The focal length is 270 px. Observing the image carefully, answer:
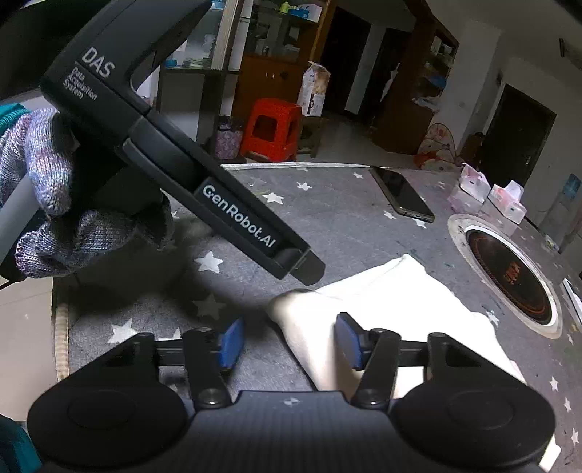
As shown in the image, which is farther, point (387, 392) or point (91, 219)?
point (91, 219)

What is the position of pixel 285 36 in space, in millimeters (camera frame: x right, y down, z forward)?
(-46, -1852, 1785)

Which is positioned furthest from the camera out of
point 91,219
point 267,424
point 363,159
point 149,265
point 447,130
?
point 447,130

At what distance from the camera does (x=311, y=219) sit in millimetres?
300

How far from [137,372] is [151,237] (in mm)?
91

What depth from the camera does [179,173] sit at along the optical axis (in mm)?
87

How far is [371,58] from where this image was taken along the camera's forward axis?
12.500 feet

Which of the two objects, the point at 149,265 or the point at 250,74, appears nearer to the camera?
the point at 149,265

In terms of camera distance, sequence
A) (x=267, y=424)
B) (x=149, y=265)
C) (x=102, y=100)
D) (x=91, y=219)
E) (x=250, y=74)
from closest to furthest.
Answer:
1. (x=267, y=424)
2. (x=102, y=100)
3. (x=91, y=219)
4. (x=149, y=265)
5. (x=250, y=74)

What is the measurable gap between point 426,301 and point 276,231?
0.526 feet

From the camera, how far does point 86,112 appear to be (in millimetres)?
69

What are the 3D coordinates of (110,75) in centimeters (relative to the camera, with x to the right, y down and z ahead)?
(-6.6, -6.4, 6.6)

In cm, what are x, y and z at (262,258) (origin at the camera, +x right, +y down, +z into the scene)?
(-1.2, 0.3, 11.6)

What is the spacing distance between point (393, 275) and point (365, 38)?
537.4cm

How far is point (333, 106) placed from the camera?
14.442 ft

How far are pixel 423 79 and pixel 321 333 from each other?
4.102m

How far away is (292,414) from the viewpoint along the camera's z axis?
4.9 cm

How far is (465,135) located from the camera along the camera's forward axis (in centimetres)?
322.9

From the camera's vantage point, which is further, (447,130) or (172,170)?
(447,130)

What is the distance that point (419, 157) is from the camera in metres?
3.356

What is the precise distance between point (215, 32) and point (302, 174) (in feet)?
4.587

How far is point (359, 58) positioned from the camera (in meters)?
3.940

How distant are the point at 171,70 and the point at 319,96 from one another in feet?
4.013
